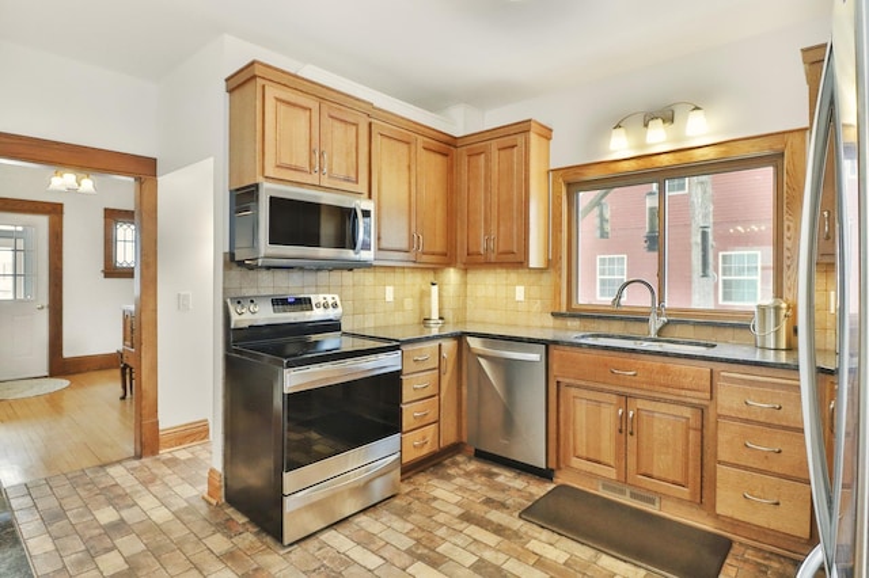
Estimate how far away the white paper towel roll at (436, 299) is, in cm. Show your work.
Edge pixels: (433, 281), (435, 323)
Actual size ≈ 31.6 cm
Size in pixels = √((435 - 433)² + (323 - 281)²) = 42 px
Focal length ≈ 490 px
Distance from the camera = focal length · actual size / size in pixels = 490 · 31.6 / 42 = 368.7 cm
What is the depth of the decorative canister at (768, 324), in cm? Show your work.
Edge pixels: (772, 298), (772, 349)
Actual size ≈ 26.0 cm
Size in pixels = 349 - 298 = 51 px
Distance from the camera = focal length · actual size / size in pixels = 490 · 26.0 / 51 = 249.8 cm
